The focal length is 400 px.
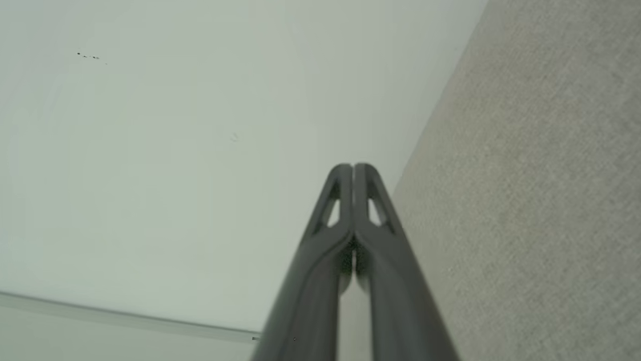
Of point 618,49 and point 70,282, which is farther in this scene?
point 70,282

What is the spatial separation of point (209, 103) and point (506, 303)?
0.588 metres

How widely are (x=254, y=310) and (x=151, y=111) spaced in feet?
1.921

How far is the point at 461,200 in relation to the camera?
30.8 cm

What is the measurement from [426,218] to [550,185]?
0.553 ft

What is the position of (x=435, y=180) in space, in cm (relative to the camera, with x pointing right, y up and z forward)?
(11.1, 0.1, 37.4)

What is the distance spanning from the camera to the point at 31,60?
2.149ft

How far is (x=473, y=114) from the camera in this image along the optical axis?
322 mm

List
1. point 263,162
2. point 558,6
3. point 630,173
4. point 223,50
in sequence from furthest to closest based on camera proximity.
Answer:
1. point 263,162
2. point 223,50
3. point 558,6
4. point 630,173

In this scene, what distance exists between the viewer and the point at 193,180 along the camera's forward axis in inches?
31.29

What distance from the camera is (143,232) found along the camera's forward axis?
88.7 centimetres

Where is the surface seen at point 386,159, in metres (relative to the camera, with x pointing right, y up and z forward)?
(0.125, 0.042, 0.738)

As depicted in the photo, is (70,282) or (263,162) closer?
(263,162)

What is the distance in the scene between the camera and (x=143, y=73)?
66.2 cm

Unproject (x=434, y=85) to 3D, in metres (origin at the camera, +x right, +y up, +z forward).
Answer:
(0.191, 0.161, 0.638)

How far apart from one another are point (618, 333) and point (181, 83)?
66.5 cm

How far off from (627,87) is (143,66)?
667 millimetres

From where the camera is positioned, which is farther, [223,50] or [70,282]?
[70,282]

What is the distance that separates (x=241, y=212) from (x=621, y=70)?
74.6 centimetres

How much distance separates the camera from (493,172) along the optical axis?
0.272 m

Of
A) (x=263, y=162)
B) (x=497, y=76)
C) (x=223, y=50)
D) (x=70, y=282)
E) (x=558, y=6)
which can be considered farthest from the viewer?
(x=70, y=282)

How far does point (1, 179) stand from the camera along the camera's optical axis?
32.12 inches

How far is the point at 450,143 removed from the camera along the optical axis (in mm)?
358
